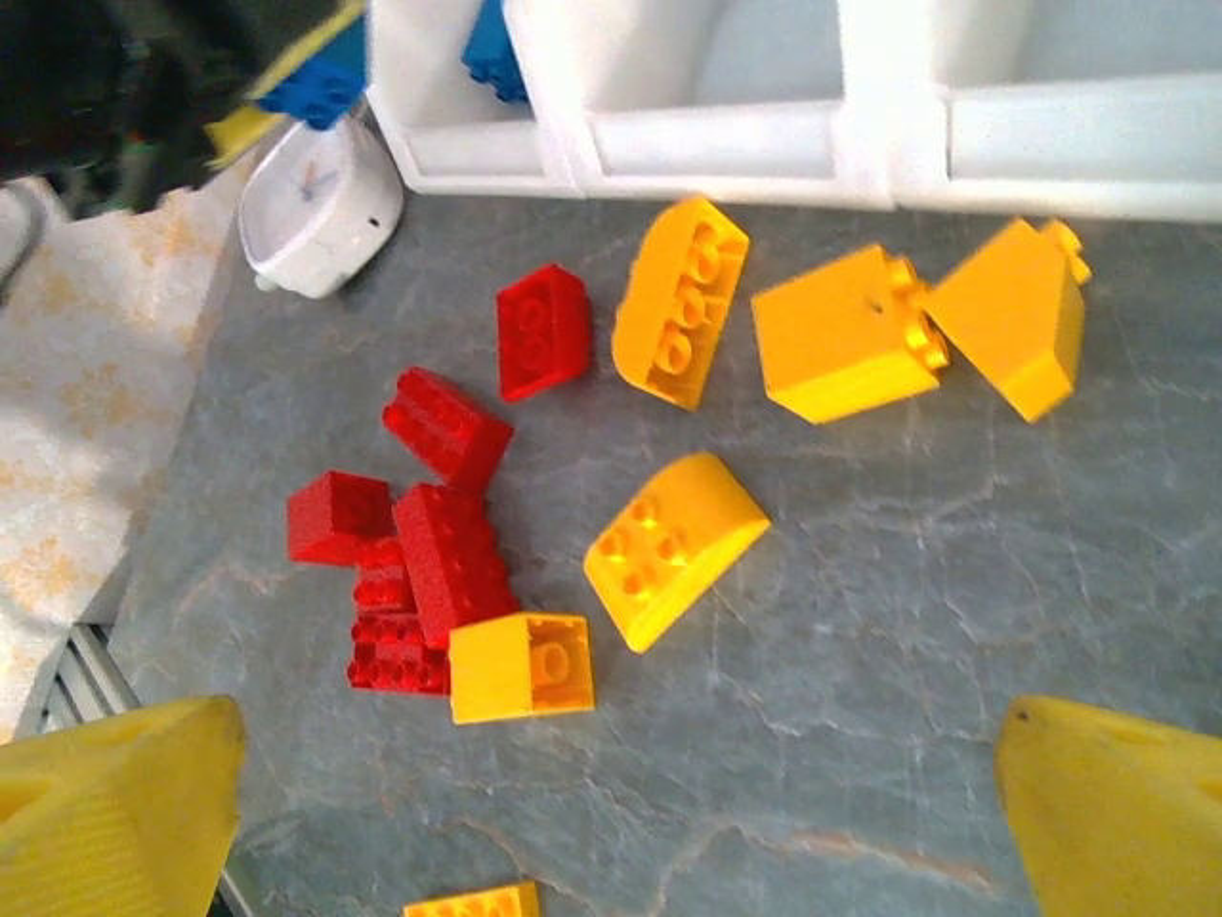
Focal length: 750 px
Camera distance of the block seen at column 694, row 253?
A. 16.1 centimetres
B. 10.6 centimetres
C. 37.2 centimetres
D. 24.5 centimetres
D. 24.5 centimetres
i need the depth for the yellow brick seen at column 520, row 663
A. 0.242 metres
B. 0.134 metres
A. 0.242 metres
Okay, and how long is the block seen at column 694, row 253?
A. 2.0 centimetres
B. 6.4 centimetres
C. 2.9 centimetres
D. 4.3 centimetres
B. 6.4 centimetres
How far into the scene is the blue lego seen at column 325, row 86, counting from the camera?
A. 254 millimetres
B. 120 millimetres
A. 254 millimetres
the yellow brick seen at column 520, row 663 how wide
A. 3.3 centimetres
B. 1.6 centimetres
A. 3.3 centimetres
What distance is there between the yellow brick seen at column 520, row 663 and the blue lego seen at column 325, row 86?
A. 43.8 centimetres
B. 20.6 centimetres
B. 20.6 centimetres
